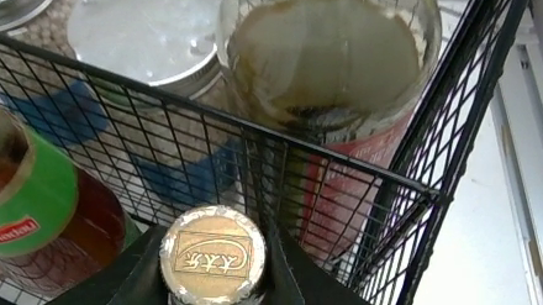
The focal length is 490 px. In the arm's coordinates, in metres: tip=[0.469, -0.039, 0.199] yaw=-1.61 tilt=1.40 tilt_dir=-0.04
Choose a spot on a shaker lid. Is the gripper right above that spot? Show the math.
Shaker lid: pixel (214, 246)
Where the gripper would land: (219, 235)
Error right in the image ~ 0.001 m
Error up in the image ~ -0.013 m
Image right, in the arm's axes = (cos(yaw), sin(yaw)) = (cos(-1.61), sin(-1.61)) = (-0.039, -0.999)
Image up, in the arm's axes = (-sin(yaw), cos(yaw)) = (0.999, -0.039)
Move = error right * image right + error up * image up = 0.001 * (-0.039, -0.999) + (-0.013) * (0.999, -0.039) = (-0.013, 0.000) m
Target = tip + move = (0.469, -0.039) + (-0.013, 0.000) = (0.456, -0.039) m
Length of the move = sqrt((-0.013)**2 + 0.000**2) = 0.013 m
Lined up (within 0.02 m)? 0.013 < 0.02, so yes
